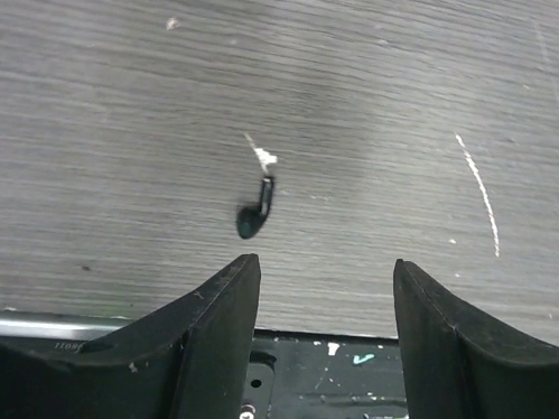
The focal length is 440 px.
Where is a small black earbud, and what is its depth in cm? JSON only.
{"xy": [252, 217], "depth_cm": 21.3}
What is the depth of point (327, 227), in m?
0.229
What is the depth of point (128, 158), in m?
0.200
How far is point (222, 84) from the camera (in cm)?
19.4
